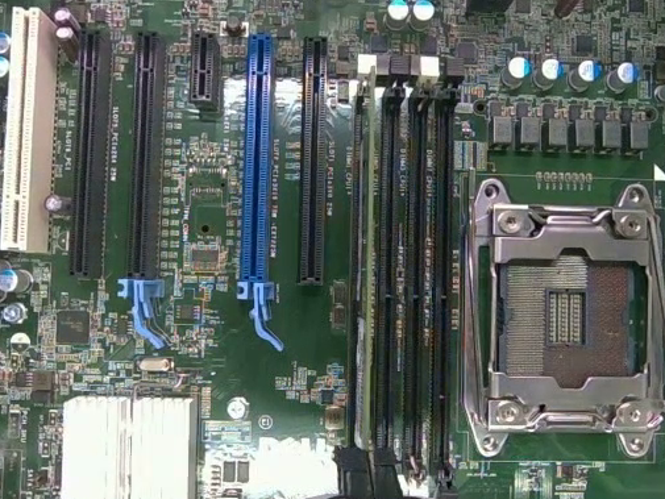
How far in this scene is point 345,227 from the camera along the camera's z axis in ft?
0.645

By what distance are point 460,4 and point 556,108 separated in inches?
2.18

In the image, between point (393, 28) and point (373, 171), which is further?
point (393, 28)

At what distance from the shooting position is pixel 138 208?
194mm

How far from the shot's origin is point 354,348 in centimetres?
19.2

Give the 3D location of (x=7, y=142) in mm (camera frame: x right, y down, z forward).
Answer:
(-114, -37, 184)

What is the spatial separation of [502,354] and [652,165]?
0.313 feet

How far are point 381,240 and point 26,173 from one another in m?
0.128

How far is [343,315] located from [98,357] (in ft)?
0.303

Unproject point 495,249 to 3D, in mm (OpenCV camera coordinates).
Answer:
(60, 0, 189)

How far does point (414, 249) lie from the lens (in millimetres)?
194

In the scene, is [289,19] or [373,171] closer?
[373,171]

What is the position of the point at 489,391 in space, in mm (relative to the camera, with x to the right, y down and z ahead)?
(58, 52, 188)

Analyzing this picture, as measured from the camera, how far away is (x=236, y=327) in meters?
0.193

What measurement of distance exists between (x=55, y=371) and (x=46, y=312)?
2.2 cm

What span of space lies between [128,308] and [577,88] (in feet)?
0.626

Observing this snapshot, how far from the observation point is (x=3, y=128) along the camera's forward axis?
0.197 meters

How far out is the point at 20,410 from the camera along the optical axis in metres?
0.189

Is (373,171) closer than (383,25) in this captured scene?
Yes

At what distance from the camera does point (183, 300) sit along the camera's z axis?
193 mm

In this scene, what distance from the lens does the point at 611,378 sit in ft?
0.616
